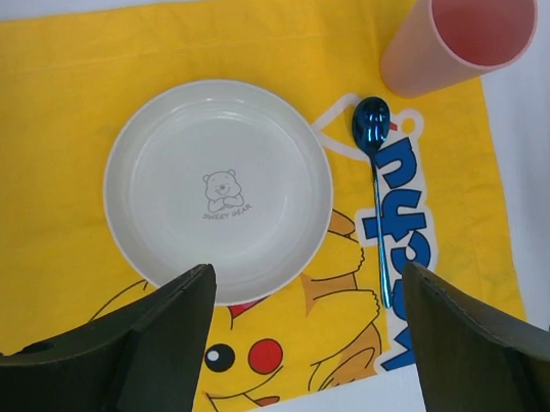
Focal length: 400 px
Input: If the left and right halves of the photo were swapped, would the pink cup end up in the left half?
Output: yes
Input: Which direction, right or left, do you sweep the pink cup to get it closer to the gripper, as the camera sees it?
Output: left
